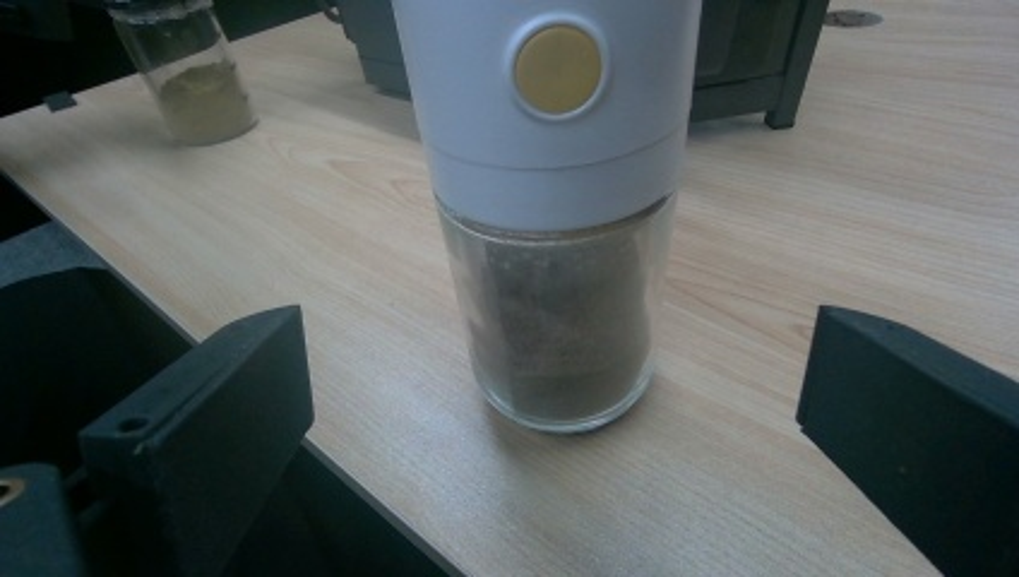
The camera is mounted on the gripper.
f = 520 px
Question: Width across the round yellow button, please.
Answer: 14 millimeters

Question: I'm wondering how far the round yellow button located at column 556, row 73 is from the shaker located at column 167, row 30.
Answer: 344 millimeters

Question: From the camera, how far is the round yellow button?
Answer: 84 millimeters

